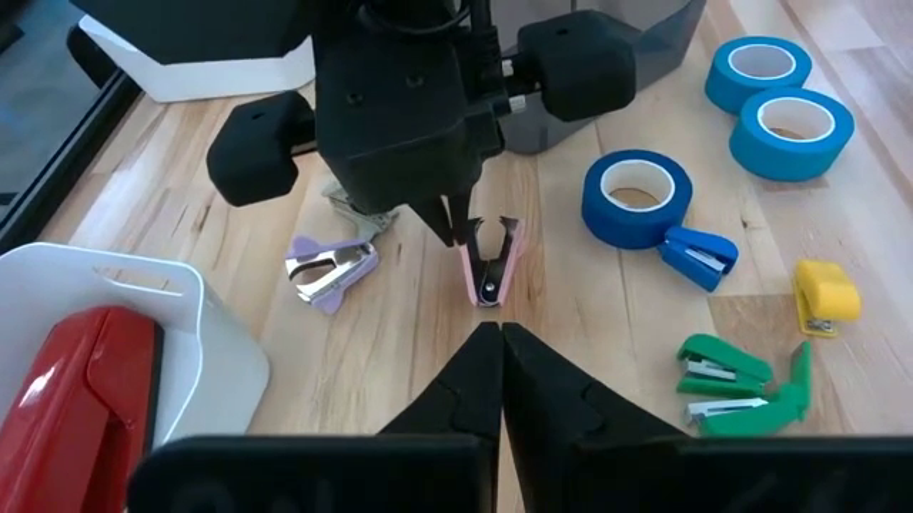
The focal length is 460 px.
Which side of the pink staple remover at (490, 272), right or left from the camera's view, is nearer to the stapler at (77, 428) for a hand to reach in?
left

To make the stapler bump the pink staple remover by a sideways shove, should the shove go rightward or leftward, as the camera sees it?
rightward

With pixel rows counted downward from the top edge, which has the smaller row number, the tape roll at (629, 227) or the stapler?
the tape roll

